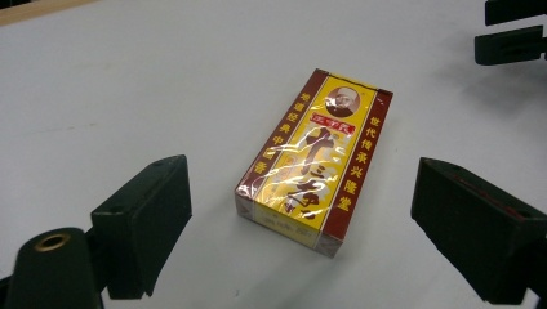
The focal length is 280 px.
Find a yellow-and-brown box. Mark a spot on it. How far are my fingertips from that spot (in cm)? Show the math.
Where the fingertips would meet: at (297, 173), depth ≈ 11.4 cm
Yellow-and-brown box: at (301, 183), depth ≈ 14.6 cm
Ahead = object depth - fingertip depth = 14.6 - 11.4 = 3.2 cm
Right of the fingertips ≈ 0.5 cm
Down from the fingertips ≈ 0.8 cm
Total distance = √(ahead² + right² + down²) = √(3.2² + 0.5² + 0.8²) = 3.3 cm
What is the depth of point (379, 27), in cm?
29.5
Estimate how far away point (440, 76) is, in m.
0.248
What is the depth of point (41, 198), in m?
0.160
